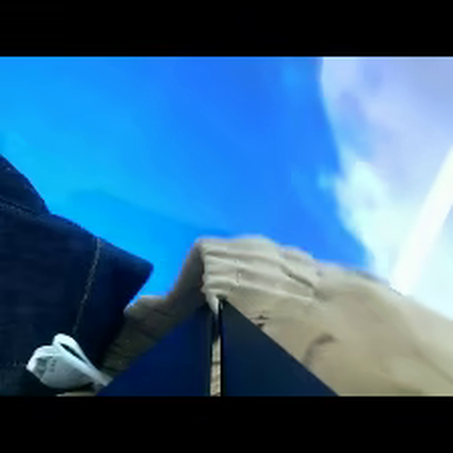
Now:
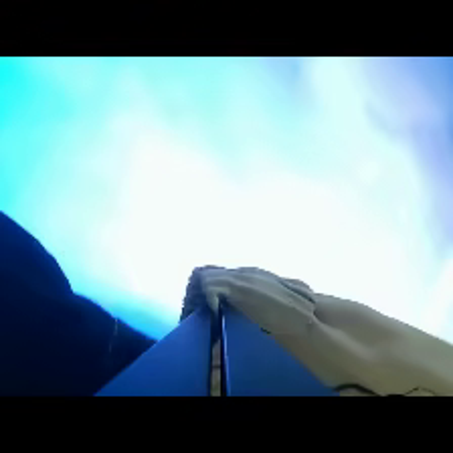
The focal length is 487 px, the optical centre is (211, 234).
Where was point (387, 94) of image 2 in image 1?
out of view
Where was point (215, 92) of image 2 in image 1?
out of view
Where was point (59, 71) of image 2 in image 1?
out of view
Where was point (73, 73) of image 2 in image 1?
out of view
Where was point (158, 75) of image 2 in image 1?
out of view
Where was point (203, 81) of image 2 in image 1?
out of view
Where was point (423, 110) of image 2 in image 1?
out of view
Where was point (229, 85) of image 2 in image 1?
out of view
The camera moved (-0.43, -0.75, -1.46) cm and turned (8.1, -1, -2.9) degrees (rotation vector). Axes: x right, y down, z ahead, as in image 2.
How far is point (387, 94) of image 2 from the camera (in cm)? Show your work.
In image 1: out of view, so can't triangulate
Depth by eye ≈ 41.0 cm
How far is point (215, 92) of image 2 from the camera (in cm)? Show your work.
In image 1: out of view, so can't triangulate
Depth by eye ≈ 35.3 cm
